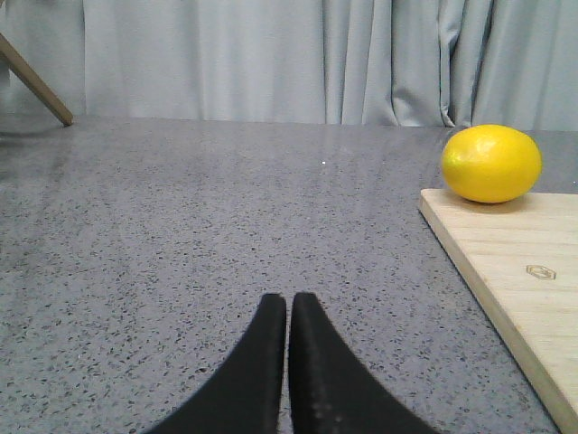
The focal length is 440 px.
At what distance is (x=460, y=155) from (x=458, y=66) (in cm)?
38.7

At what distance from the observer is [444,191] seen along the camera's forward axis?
0.401m

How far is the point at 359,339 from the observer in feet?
0.803

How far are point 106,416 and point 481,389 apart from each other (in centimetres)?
17.3

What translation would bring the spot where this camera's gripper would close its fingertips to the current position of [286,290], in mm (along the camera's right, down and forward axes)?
(-1, 26, 168)

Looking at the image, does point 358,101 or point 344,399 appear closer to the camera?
point 344,399

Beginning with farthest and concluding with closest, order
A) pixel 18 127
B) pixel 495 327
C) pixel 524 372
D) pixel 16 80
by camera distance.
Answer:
1. pixel 16 80
2. pixel 18 127
3. pixel 495 327
4. pixel 524 372

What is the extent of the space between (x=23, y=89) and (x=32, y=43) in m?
0.077

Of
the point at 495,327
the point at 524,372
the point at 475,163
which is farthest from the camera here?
the point at 475,163

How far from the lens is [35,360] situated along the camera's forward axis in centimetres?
22.4

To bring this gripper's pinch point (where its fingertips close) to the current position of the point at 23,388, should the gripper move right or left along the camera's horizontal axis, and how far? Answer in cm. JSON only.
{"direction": "left", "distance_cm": 12.3}

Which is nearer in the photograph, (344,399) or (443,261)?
(344,399)

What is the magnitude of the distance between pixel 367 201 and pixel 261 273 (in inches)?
6.34

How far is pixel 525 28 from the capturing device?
26.47 inches

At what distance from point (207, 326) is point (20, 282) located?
0.131m

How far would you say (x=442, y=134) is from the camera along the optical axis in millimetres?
671

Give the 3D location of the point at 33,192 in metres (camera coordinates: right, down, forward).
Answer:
(-0.239, -0.006, 0.420)

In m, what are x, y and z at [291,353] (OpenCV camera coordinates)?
(0.000, 0.037, 0.106)

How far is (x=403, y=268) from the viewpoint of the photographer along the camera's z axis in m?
0.314

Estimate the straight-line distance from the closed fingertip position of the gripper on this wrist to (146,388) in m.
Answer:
0.127

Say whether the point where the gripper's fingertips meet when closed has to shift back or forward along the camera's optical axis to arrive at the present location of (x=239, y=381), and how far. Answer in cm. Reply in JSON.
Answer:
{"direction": "back", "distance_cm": 4.2}

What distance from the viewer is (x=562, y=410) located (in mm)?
190

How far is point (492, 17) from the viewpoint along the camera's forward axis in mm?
658

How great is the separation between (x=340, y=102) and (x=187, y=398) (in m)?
0.573

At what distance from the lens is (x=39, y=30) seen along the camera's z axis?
656 mm

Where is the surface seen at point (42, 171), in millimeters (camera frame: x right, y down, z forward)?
(-259, -29, 472)

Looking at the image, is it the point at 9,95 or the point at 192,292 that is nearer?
the point at 192,292
